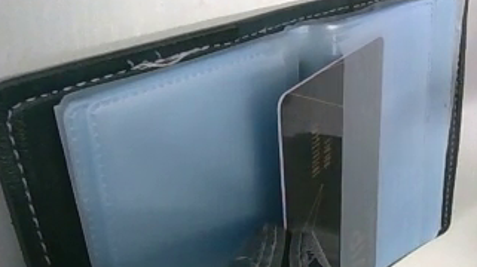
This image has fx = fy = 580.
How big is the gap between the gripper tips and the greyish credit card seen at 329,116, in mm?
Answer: 33
